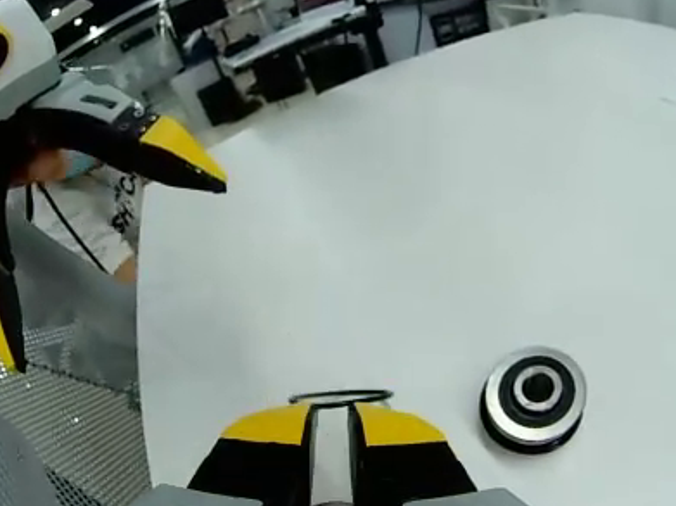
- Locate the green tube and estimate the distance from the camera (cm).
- I can't spot any green tube.
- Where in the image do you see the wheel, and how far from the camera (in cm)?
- (535, 396), 12 cm
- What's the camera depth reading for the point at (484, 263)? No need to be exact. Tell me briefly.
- Approximately 20 cm.
